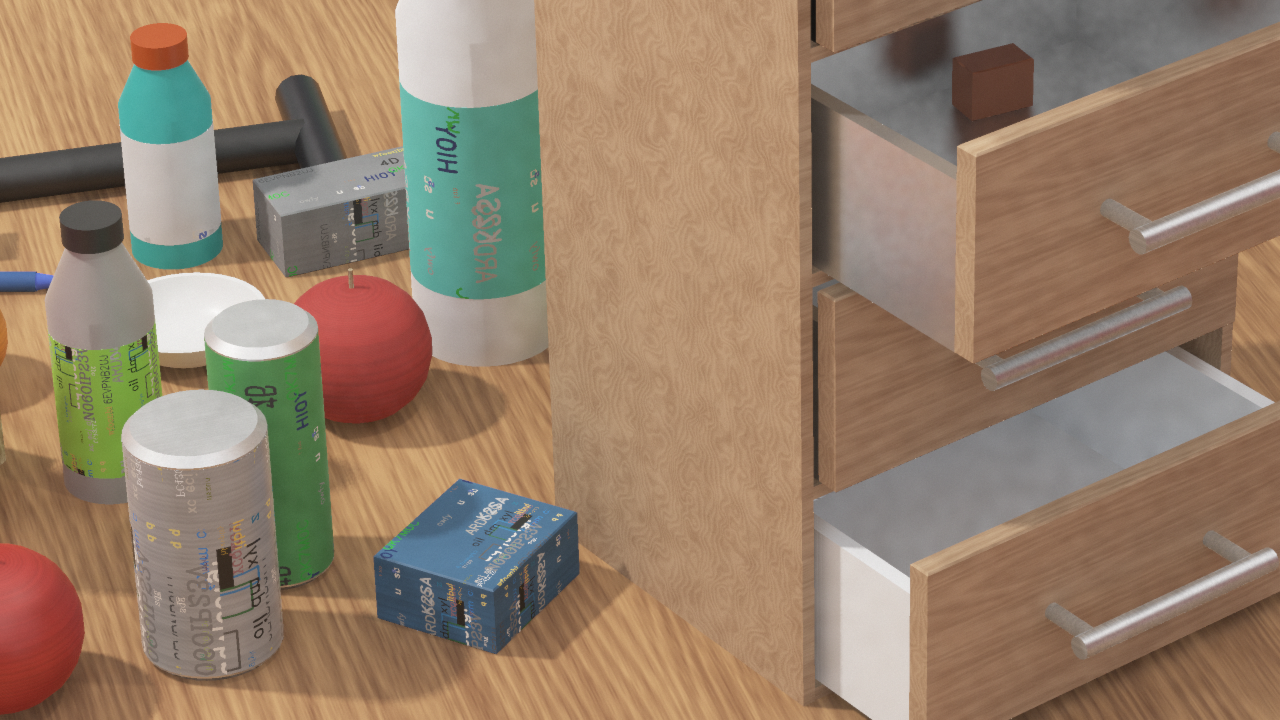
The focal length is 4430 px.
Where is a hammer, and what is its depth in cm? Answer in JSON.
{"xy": [233, 149], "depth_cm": 245.9}
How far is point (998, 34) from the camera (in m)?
2.05
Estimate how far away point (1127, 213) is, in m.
1.83
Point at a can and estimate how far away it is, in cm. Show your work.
Pixel: (203, 534)
Opposite edges: (190, 390), (219, 679)
Size in the image = √((219 - 190)² + (679 - 390)²) = 290 px
True size ≈ 13.4 cm
Distance from the camera = focal length · true size / size in the image = 4430 · 13.4 / 290 = 204.7 cm
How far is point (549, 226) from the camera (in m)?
2.06
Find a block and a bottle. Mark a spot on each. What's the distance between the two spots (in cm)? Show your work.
Block: at (992, 82), depth ≈ 201.3 cm
Bottle: at (99, 348), depth ≈ 213.5 cm
Difference in the image plane ≈ 43.7 cm
Depth difference = 213.5 - 201.3 = 12.2 cm
Distance = √(difference in the image plane² + depth difference²) = √(43.7² + 12.2²) = 45.4 cm
